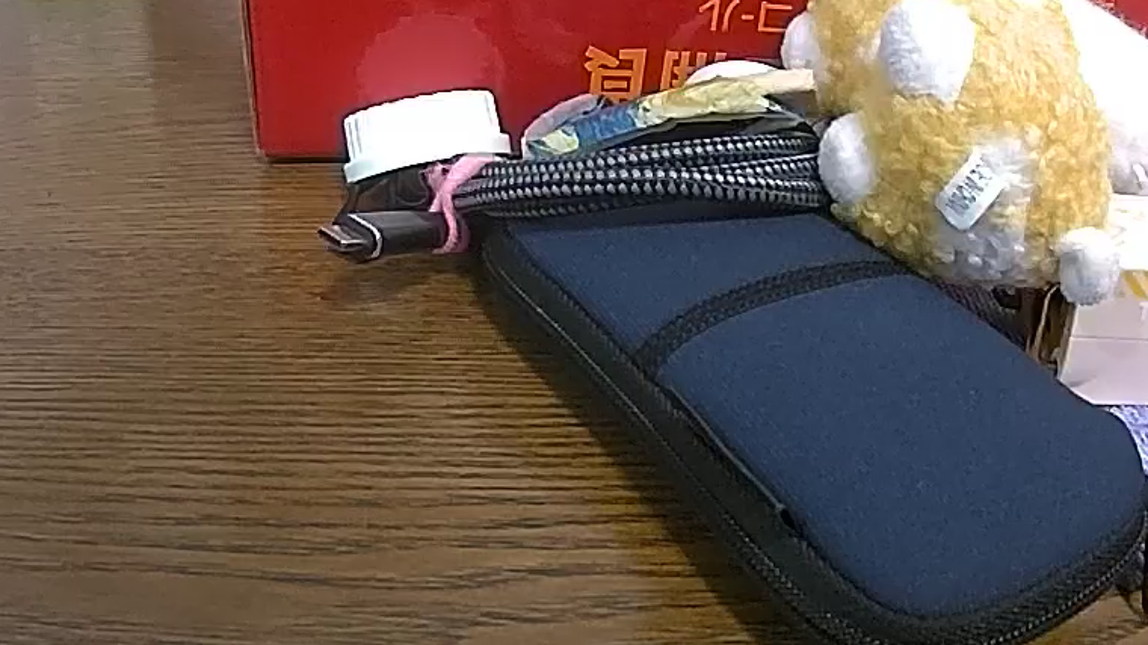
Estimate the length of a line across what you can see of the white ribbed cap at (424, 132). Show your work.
Real span ~ 3.7 cm
Endpoints: (344, 148), (497, 118)
Apparent span = sqrt((497 - 344)**2 + (148 - 118)**2) = 156 px
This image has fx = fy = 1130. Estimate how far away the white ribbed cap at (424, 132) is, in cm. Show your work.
Depth = focal length * real span / apparent span = 1130 * 3.7 / 156 = 26.8 cm
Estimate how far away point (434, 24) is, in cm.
28.0
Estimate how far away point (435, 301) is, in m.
0.25
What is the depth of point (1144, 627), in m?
0.17
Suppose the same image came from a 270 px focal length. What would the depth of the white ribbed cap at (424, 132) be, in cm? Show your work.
Depth = focal length * real span / apparent span = 270 * 3.7 / 156 = 6.4 cm
